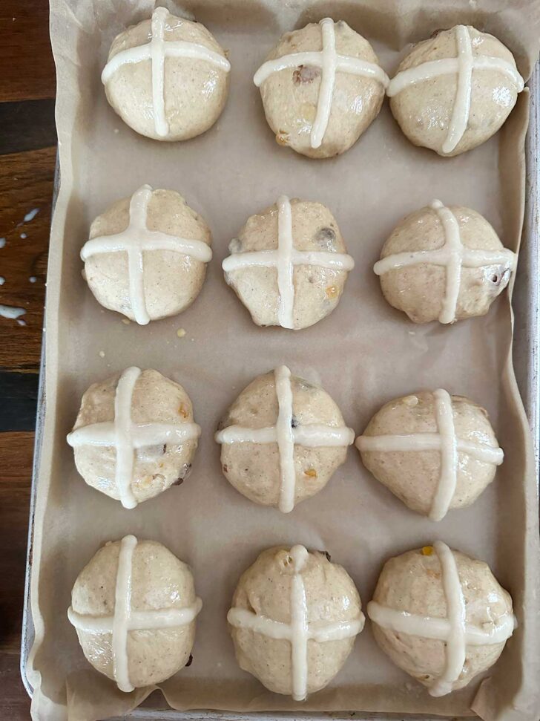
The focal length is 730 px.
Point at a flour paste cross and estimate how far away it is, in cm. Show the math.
Position in the image: (130, 615)
Edge pixels: (118, 687), (136, 538)
Span in the image = sqrt((136 - 118)^2 + (687 - 538)^2) = 150 px
Physical span: about 9.1 cm
Distance = focal length * physical span / span in the image = 730 * 9.1 / 150 = 44.3 cm
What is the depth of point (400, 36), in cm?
50.2
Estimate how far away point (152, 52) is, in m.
0.467
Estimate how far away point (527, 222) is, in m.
0.483
